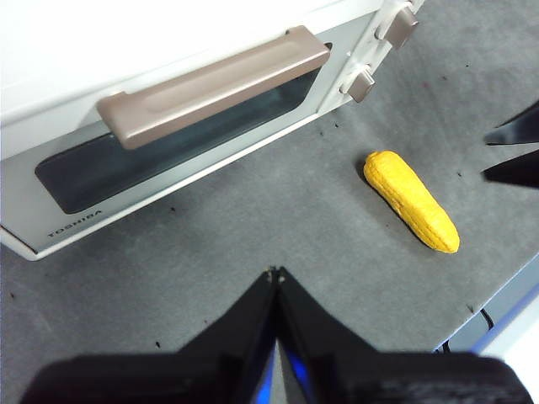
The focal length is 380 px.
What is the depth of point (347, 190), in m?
0.427
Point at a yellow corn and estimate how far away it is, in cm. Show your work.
Pixel: (388, 172)
Endpoints: (370, 154), (457, 249)
Size in the image = √((457 - 370)² + (249 - 154)²) = 129 px
Actual size ≈ 13.6 cm
Depth = focal length × actual size / size in the image = 380 × 13.6 / 129 = 40.1 cm
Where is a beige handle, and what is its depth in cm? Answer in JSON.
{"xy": [141, 117], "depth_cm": 18.7}
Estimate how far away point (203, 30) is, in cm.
20.2
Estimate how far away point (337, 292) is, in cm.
37.9
